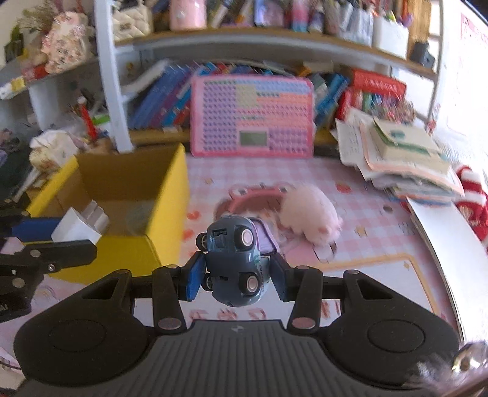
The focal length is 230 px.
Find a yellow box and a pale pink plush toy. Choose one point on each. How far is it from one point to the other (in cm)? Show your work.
Yellow box: at (126, 183), depth ~ 42.1 cm
Pale pink plush toy: at (307, 211), depth ~ 33.6 cm
Offset across the image ~ 33.5 cm
Depth offset = 42.1 - 33.6 = 8.5 cm
Total distance = sqrt(offset across the image**2 + depth offset**2) = sqrt(33.5**2 + 8.5**2) = 34.6 cm
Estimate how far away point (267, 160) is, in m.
0.573
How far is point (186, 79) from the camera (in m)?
0.559
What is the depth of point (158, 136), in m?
0.610
